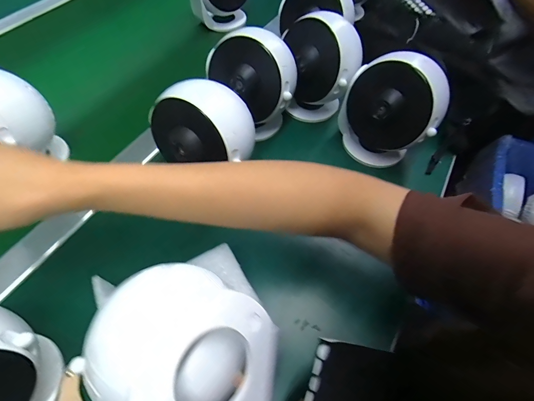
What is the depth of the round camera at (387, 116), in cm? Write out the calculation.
Edges: (391, 52), (391, 166)
True size ≈ 13.8 cm
Apparent size = 166 - 52 = 114 px
Focal length ≈ 290 px
Distance from the camera = focal length × true size / apparent size = 290 × 13.8 / 114 = 35.1 cm
